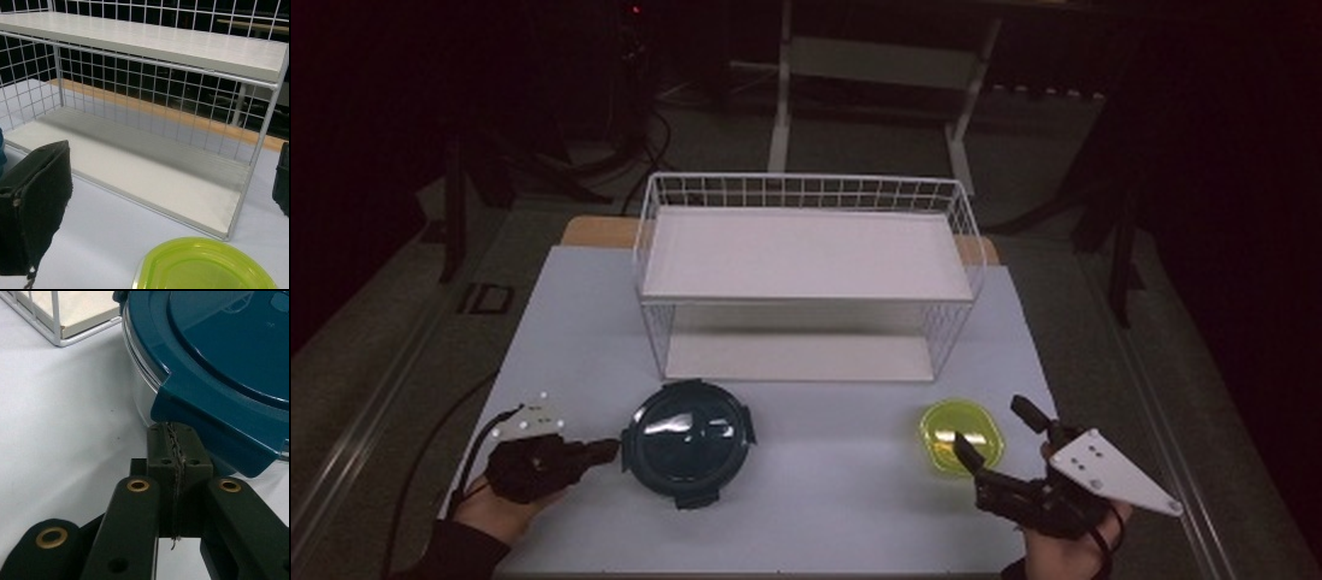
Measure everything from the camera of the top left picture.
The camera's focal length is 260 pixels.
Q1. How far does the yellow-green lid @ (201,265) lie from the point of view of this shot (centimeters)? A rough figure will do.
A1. Looks like 21 centimeters.

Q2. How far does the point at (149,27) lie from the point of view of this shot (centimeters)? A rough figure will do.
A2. Looks like 38 centimeters.

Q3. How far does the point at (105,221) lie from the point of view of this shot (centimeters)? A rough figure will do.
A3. Looks like 32 centimeters.

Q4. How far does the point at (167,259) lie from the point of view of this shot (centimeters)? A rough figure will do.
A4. Looks like 21 centimeters.

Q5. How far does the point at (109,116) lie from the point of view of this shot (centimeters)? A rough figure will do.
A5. Looks like 54 centimeters.

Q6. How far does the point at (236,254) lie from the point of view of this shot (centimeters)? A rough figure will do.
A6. Looks like 22 centimeters.

